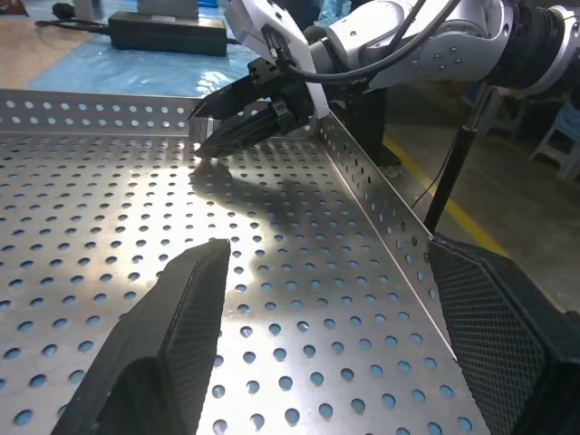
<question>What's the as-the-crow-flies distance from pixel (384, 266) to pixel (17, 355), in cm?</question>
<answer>20.3 cm</answer>
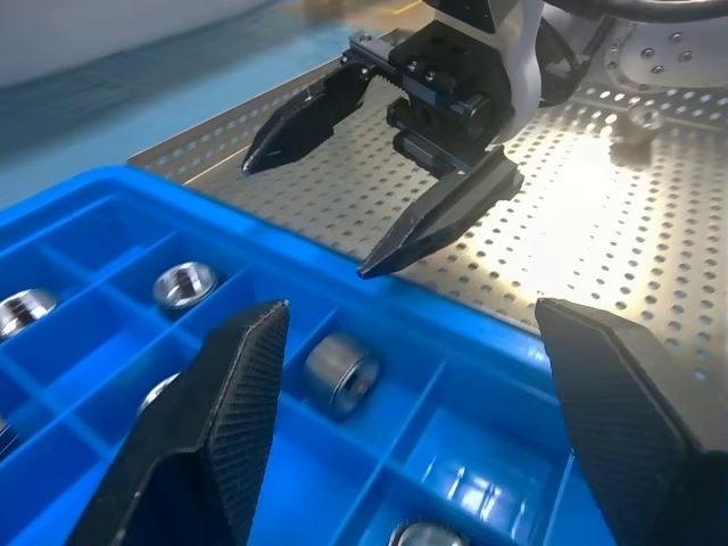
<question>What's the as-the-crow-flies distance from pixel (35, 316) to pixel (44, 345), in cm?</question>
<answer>2.5 cm</answer>
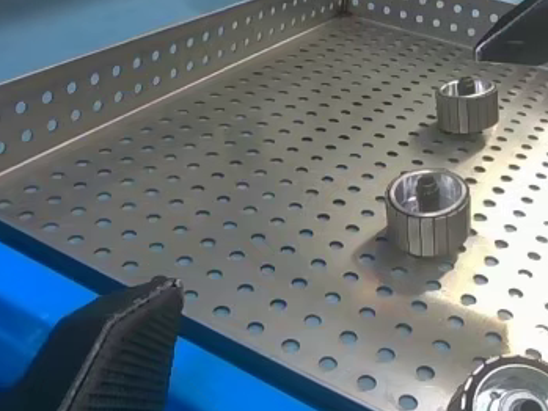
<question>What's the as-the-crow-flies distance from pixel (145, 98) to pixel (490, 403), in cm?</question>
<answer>26.8 cm</answer>
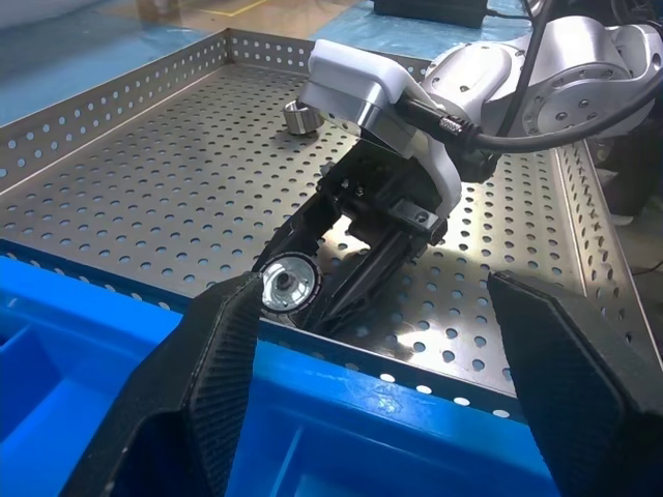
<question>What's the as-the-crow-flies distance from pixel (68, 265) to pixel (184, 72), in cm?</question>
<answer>32.9 cm</answer>
